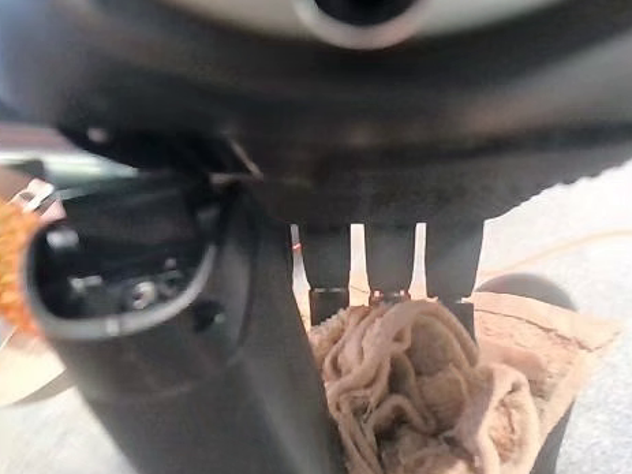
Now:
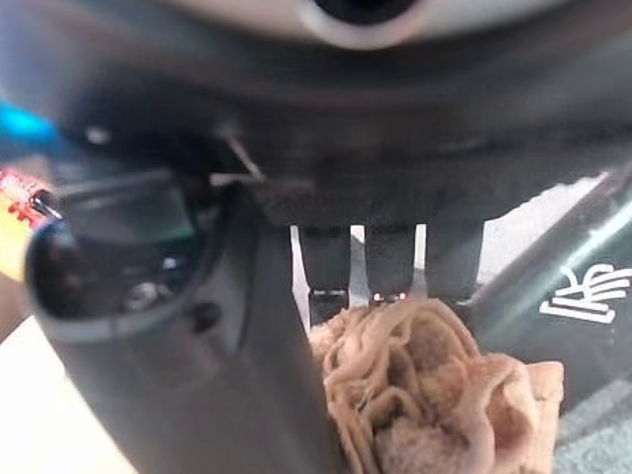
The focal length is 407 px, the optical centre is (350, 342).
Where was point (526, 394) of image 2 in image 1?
moved
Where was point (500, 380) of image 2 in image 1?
moved
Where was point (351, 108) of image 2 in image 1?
on the gripper
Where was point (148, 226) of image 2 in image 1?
on the gripper
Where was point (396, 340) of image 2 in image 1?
moved
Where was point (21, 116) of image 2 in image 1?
moved
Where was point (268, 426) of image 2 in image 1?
on the gripper
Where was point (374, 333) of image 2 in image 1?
moved
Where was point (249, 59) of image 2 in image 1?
on the gripper
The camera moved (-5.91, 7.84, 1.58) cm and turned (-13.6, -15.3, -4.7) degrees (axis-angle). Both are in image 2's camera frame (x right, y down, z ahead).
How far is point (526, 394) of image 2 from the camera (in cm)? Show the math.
Match in image 1: it moved, so can't triangulate
Depth: about 9.0 cm
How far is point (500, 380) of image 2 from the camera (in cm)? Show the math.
Match in image 1: it moved, so can't triangulate
Depth: about 8.9 cm
